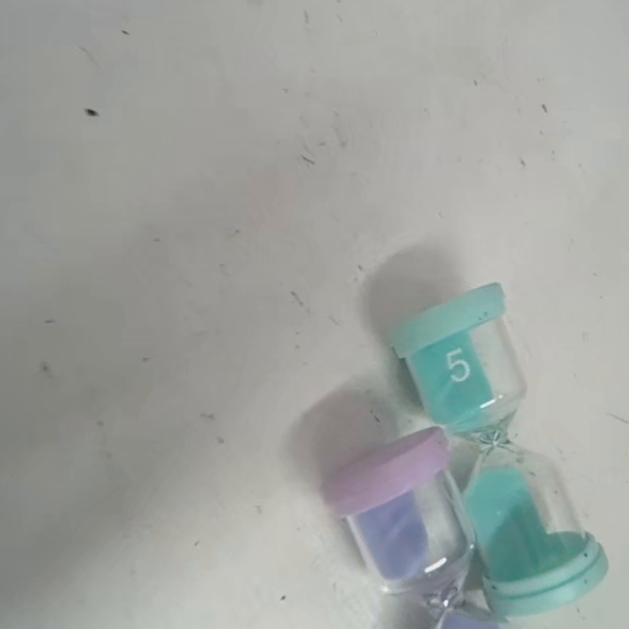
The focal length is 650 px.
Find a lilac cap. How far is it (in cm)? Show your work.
Pixel: (411, 460)
Endpoints: (327, 501), (447, 444)
Apparent size = √((447 − 327)² + (501 − 444)²) = 133 px
Physical size ≈ 4.2 cm
Depth = focal length × physical size ÷ apparent size = 650 × 4.2 ÷ 133 = 20.5 cm
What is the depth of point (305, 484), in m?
0.228
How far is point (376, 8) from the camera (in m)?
0.292
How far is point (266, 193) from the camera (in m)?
0.249
